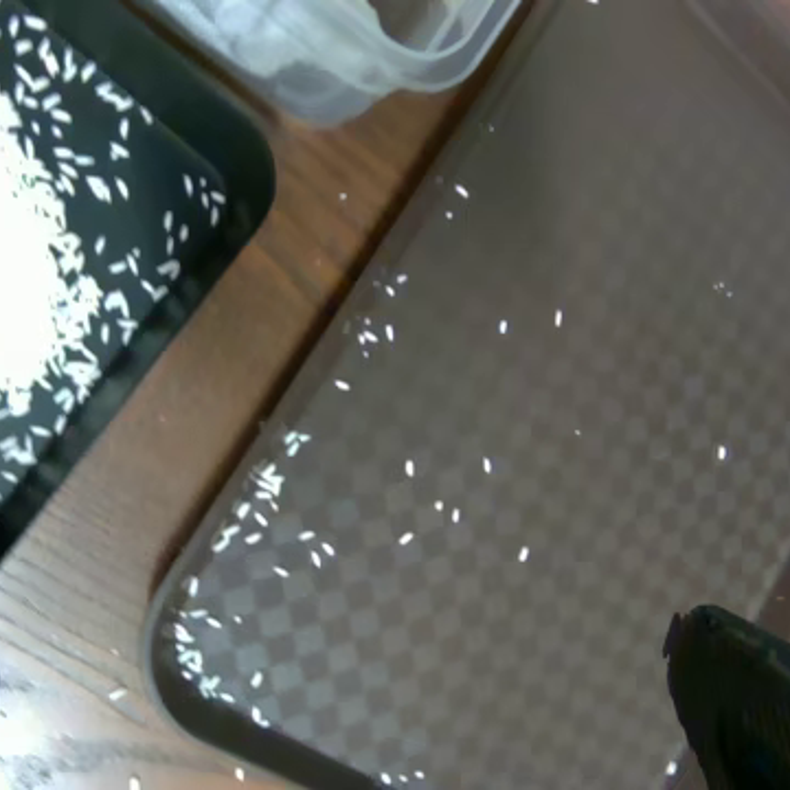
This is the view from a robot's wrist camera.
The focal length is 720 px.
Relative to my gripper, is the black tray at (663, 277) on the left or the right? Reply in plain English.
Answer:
Right, judging by the image.
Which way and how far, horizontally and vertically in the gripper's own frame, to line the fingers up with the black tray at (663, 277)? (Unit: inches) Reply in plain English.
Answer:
Move 6.4 inches to the right and 1.0 inches down.
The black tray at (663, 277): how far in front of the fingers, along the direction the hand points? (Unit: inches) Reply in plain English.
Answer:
The black tray at (663, 277) is 10.2 inches ahead.
